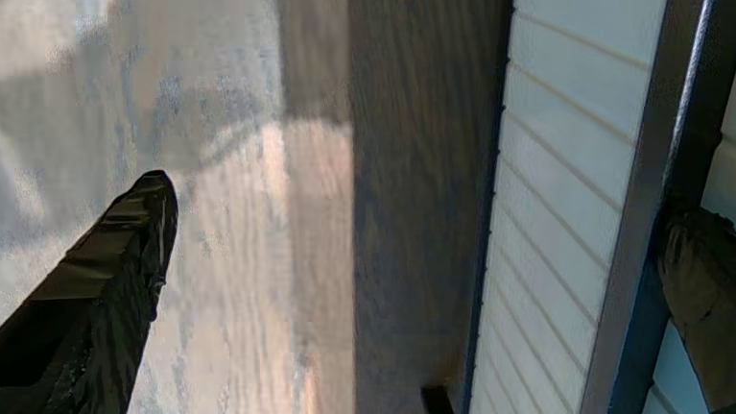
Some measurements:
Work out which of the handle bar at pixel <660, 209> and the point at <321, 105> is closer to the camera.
handle bar at pixel <660, 209>
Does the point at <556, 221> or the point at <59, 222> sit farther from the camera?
point at <59, 222>
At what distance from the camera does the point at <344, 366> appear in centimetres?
47.6
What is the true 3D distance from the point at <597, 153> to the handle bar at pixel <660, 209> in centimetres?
4.1
